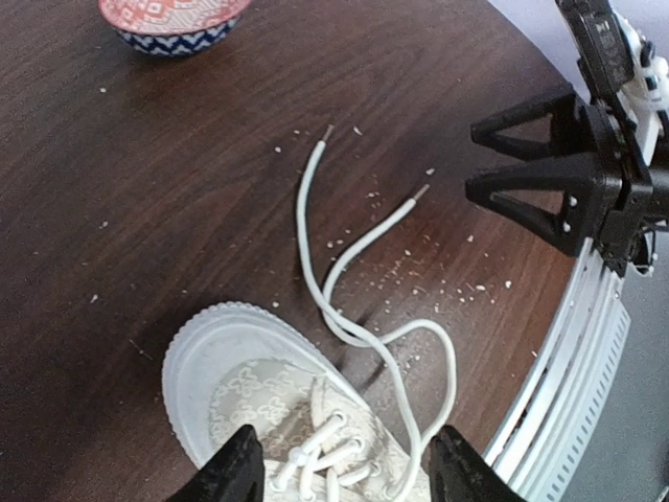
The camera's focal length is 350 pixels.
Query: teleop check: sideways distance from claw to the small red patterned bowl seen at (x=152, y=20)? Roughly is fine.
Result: left: 16 centimeters
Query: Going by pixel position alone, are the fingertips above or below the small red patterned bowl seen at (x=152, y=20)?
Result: below
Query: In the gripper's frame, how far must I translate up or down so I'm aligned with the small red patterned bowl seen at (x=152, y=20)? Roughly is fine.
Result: up: 18 centimeters
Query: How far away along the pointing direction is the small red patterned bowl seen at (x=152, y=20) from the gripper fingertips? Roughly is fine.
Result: 22 centimeters
